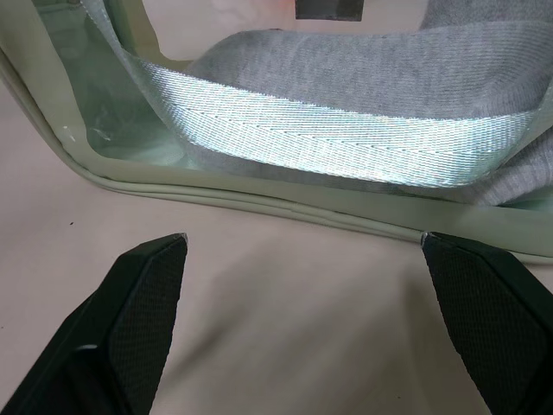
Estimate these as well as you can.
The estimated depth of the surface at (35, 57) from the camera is 128 millimeters.
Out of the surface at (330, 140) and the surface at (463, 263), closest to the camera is the surface at (463, 263).
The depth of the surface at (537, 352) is 59 millimeters.
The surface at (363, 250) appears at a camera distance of 135 millimeters.
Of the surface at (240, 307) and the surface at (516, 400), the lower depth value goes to the surface at (516, 400).
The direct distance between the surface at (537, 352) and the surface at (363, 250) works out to 77 millimeters.
